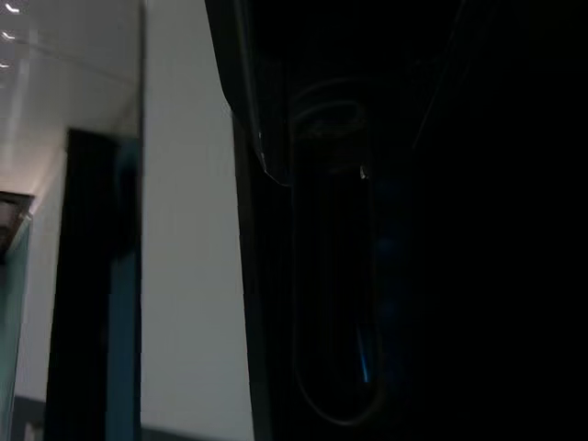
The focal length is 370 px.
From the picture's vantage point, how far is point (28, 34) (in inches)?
36.19
